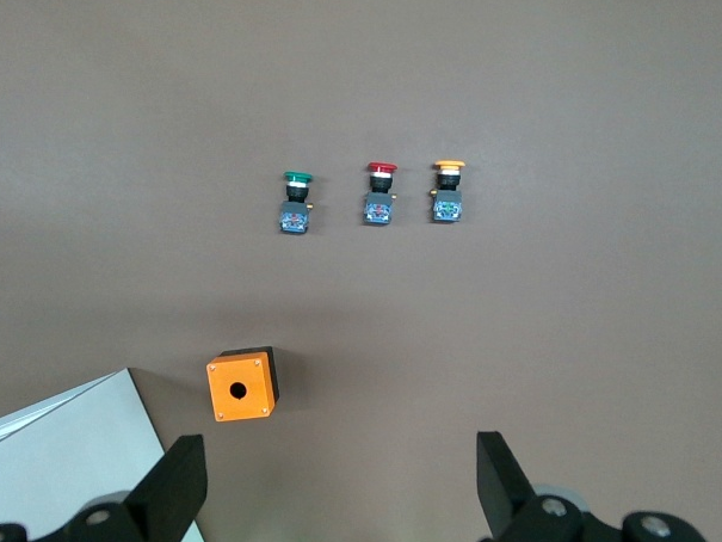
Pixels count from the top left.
Q1. how far away is point (168, 337) from the camera in this shot
Use cm. No need to be exact.
A1. 66 cm

Q2. At what distance from the camera does point (334, 44) appear? Use cm. No need to be exact.
A2. 60 cm

Q3. Tell me the distance between the orange box @ (242, 386) and the yellow button @ (449, 191). Use cm. No need to be exact.
A3. 37 cm

Q4. Please report the distance between the lens and the orange box @ (242, 386). Use cm. No need to be exact.
A4. 61 cm

